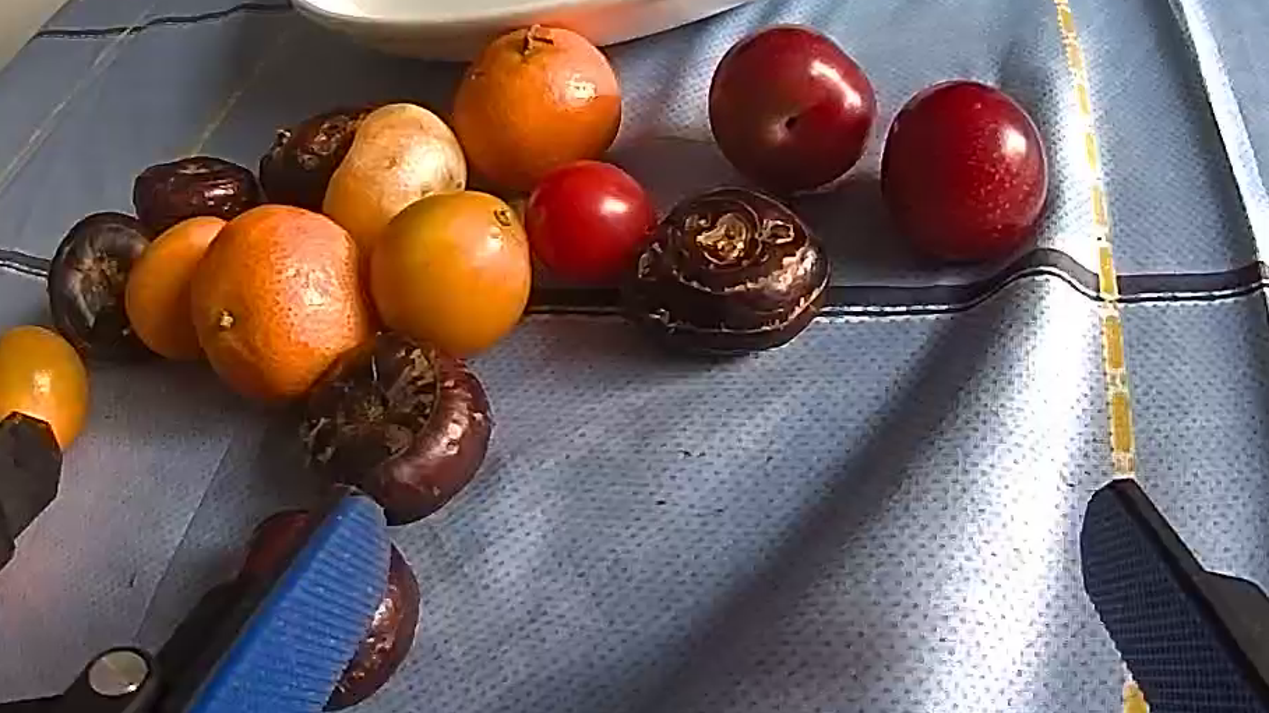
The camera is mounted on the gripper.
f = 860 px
An arm moving in from the image's right side grabs the first object it reaches horizontally. Which is it, the dark chestnut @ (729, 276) or the fruit @ (535, 101)?

The dark chestnut.

Suppose the robot spins its wrist half a turn around the camera's viewing axis. Would the dark chestnut then appear right or left of the fruit @ (535, 101)?

Left.

